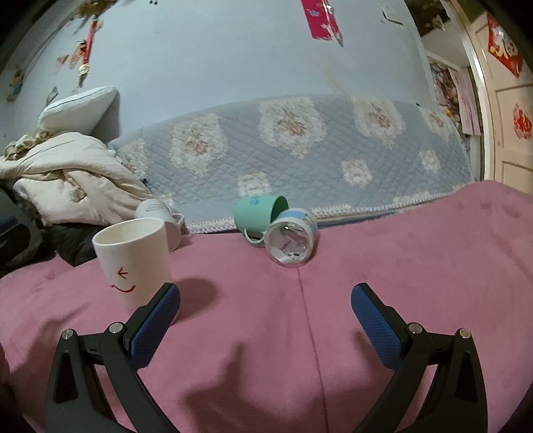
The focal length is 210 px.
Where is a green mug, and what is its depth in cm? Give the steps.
Location: (254, 214)
Endpoints: (243, 233), (270, 195)
Apparent size = sqrt((270 - 243)^2 + (233 - 195)^2) = 47 px
True size ≈ 9.2 cm
Distance from the camera = focal length * true size / apparent size = 210 * 9.2 / 47 = 41.1 cm
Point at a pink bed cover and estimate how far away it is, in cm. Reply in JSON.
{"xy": [267, 347], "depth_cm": 17.1}
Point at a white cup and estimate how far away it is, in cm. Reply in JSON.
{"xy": [152, 208], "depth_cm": 36.8}
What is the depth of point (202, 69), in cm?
57.1
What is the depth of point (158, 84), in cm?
58.7
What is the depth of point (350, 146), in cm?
53.0
